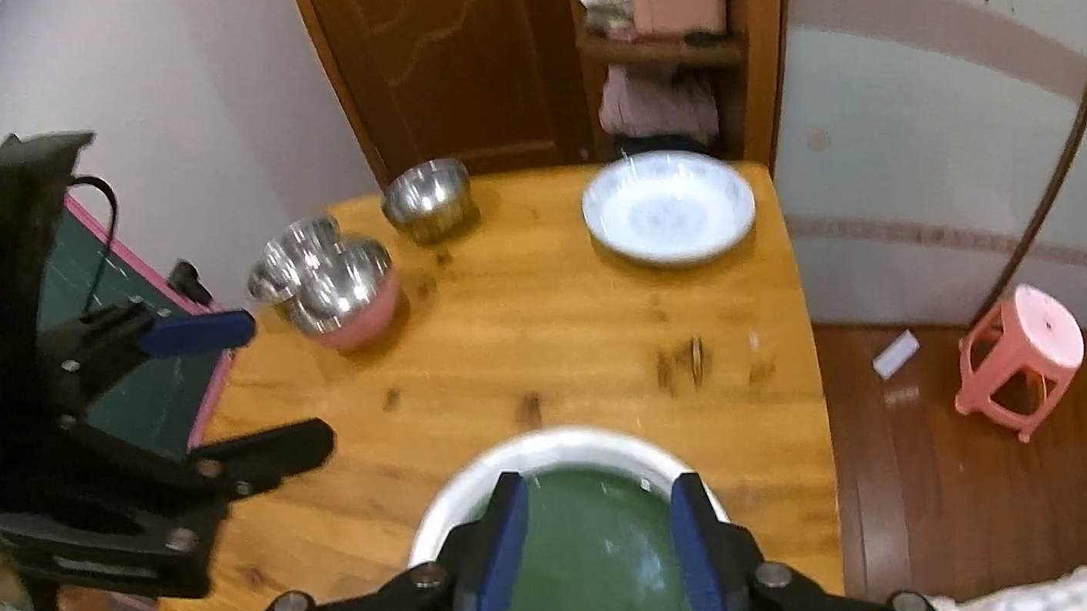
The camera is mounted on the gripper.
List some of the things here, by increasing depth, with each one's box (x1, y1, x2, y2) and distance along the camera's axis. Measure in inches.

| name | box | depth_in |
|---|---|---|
| pink bowl | [312, 266, 399, 351] | 16.0 |
| stainless steel bowl | [286, 237, 391, 338] | 17.4 |
| white shallow bowl | [583, 152, 755, 266] | 19.1 |
| stainless steel bowl | [247, 215, 341, 306] | 20.2 |
| stainless steel bowl | [382, 159, 474, 243] | 20.4 |
| wooden shelf | [576, 29, 745, 67] | 26.2 |
| white paper | [873, 331, 920, 381] | 42.8 |

